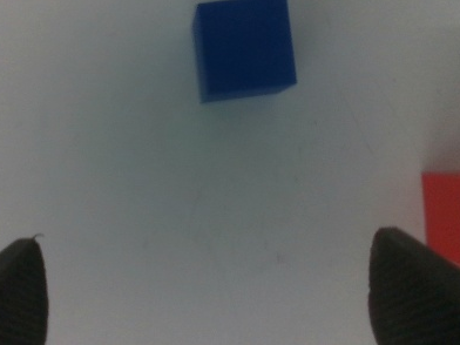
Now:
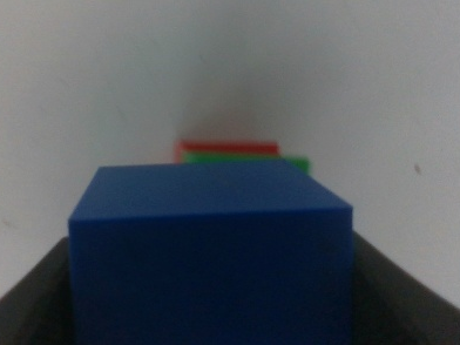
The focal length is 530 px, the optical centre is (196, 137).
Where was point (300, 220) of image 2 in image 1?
moved
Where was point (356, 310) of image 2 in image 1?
on the gripper
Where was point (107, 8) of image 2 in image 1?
[352, 57]
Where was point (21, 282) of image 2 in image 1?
on the gripper
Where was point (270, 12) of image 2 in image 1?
out of view
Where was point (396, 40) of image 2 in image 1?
out of view
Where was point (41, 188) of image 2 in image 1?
[307, 220]
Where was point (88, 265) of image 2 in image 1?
on the gripper
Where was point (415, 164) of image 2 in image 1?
out of view
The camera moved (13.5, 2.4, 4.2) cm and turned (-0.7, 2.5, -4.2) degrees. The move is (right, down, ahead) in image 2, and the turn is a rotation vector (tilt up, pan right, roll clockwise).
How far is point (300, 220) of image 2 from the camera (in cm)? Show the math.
Same point in image 1: it moved, so can't triangulate
Estimated depth ≈ 10.2 cm
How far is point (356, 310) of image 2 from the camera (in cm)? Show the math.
Same point in image 1: it moves with the camera, so can't triangulate
Estimated depth ≈ 9.8 cm
